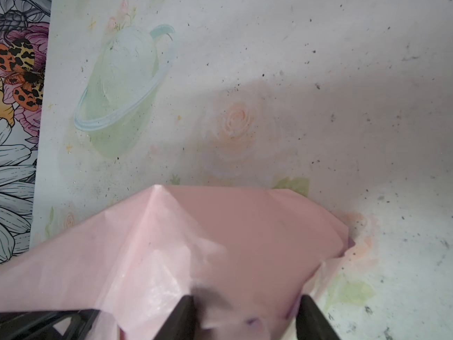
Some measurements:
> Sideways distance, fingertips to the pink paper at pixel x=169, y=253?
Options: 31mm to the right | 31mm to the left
31mm to the left
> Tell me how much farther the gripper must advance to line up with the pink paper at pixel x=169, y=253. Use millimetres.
14mm.
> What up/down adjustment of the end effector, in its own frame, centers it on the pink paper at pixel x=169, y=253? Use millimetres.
15mm up.
